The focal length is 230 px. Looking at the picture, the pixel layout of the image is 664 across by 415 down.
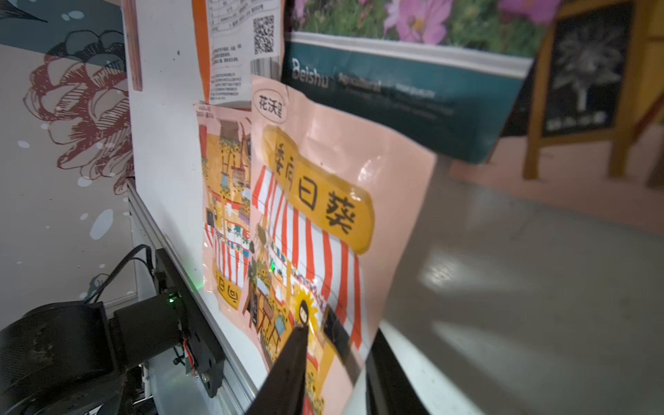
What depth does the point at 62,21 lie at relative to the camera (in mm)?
335

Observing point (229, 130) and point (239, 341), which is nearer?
point (229, 130)

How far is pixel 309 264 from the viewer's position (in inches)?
4.14

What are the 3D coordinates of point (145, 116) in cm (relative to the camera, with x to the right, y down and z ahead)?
(-25.6, -11.3, 31.8)

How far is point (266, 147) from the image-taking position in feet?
0.397

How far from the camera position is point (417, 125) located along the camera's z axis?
0.078m

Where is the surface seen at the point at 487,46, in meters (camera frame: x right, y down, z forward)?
(0.041, -0.040, 0.062)

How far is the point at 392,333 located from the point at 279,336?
75mm

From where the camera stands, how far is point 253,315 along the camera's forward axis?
0.176 metres

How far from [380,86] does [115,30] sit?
1.691 ft

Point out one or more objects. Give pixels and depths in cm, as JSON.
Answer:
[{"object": "pink sunflower seed bag", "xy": [323, 215], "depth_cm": 9.2}]

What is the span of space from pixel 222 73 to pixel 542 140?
18.2 centimetres

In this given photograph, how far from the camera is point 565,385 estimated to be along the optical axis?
0.068 m

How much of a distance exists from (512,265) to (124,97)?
57.8 cm

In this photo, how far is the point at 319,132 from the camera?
88 mm

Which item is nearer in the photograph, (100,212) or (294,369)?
(294,369)

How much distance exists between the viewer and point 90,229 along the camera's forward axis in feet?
1.503

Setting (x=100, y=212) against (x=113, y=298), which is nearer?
(x=100, y=212)
